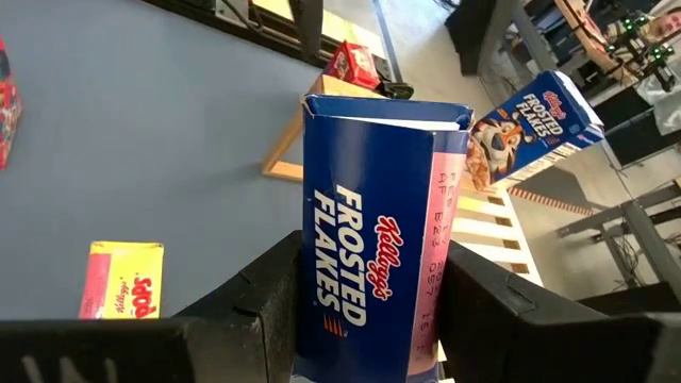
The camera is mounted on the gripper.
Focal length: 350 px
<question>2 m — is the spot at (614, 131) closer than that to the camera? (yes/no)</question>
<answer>No</answer>
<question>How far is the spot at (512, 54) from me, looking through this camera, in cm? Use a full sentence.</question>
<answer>The depth of the spot at (512, 54) is 351.7 cm.</answer>
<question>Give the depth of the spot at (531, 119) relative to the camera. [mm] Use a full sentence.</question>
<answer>The camera is separated from the spot at (531, 119) by 346 mm.</answer>
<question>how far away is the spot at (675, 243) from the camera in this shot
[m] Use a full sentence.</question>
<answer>The depth of the spot at (675, 243) is 2.654 m.</answer>
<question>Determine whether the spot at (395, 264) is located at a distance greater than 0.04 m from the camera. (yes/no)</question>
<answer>Yes</answer>
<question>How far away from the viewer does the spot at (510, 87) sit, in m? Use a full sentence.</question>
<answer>Measured from the camera, the spot at (510, 87) is 3.416 m away.</answer>
